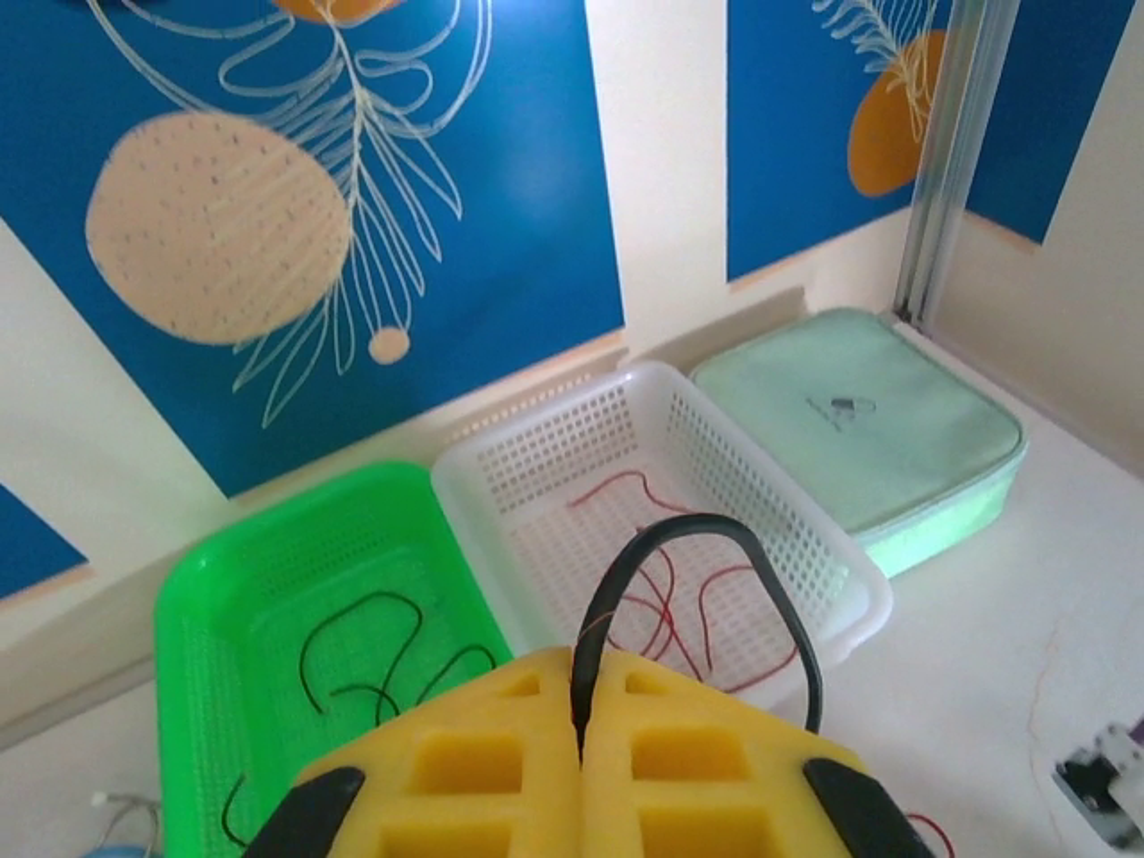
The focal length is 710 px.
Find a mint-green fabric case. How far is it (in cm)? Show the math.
Pixel: (903, 451)
Edge pixels: (785, 330), (982, 527)
Apparent size = sqrt((982 - 785)^2 + (527 - 330)^2) = 279 px
True size ≈ 26.2 cm
Distance from the camera = focal length * true size / apparent size = 710 * 26.2 / 279 = 66.7 cm
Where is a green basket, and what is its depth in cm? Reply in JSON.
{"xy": [288, 624], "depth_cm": 67.8}
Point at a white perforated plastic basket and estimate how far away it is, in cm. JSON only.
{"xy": [549, 490], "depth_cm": 73.8}
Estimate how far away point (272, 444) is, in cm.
62.5
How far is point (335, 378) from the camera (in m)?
0.613
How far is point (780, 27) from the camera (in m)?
0.593
